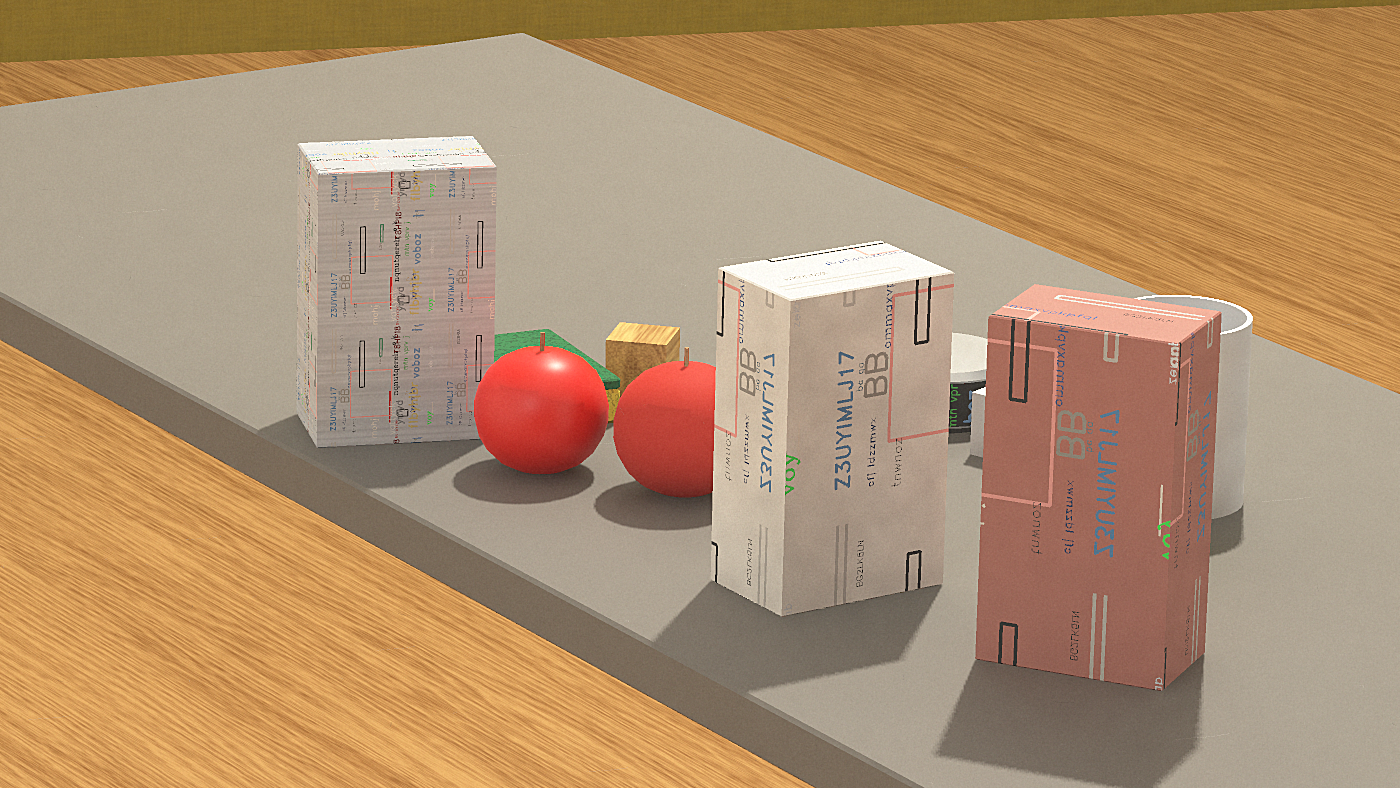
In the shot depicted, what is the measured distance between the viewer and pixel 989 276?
3.81 m

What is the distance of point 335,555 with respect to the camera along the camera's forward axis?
211.00 inches

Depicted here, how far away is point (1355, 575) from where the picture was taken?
3310mm

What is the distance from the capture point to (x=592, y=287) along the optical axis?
12.379 feet

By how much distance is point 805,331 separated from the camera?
3.19 metres

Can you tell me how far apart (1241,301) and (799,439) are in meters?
2.96

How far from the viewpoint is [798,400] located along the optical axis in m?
3.20

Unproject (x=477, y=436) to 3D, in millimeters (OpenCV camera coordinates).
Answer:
(-122, 23, 3491)

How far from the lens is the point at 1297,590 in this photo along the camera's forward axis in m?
3.29

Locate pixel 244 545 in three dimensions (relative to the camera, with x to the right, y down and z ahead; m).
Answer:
(-0.384, 0.128, 5.378)

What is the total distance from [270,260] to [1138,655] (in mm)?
849

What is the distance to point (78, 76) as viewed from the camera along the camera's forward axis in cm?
682.5

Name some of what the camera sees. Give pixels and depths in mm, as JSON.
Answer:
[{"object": "box", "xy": [831, 426], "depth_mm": 3213}]

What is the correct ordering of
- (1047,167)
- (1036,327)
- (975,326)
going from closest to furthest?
(1036,327), (975,326), (1047,167)

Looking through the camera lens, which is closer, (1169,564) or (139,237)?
(1169,564)

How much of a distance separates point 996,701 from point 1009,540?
0.275 ft

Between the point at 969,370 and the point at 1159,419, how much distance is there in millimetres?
426

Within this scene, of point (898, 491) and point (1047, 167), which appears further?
point (1047, 167)
